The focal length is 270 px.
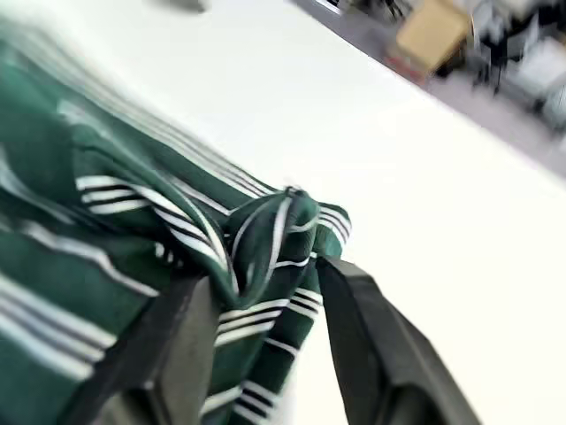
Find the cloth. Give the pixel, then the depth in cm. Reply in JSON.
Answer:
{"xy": [266, 221], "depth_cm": 8.9}

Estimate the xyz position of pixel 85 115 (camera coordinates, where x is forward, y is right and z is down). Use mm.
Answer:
(132, -96, -57)

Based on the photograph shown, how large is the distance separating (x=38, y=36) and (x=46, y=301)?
0.16 metres

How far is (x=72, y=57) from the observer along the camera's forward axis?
15.1cm

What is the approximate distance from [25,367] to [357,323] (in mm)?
109

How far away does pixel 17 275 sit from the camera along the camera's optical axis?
9.8 cm

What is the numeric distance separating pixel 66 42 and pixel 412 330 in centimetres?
22.8

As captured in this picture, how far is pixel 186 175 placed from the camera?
133mm

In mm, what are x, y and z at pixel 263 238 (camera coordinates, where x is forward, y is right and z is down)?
(88, -6, 3)

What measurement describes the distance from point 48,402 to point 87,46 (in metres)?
0.19

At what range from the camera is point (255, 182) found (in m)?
0.16

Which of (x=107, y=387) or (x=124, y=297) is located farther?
(x=124, y=297)

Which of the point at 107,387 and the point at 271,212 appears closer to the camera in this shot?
the point at 107,387

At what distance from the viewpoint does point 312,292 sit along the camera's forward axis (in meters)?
0.11

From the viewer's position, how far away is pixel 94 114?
134mm

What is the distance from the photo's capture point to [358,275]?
0.08m

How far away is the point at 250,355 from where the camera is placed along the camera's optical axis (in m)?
0.10

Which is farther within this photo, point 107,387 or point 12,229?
point 12,229
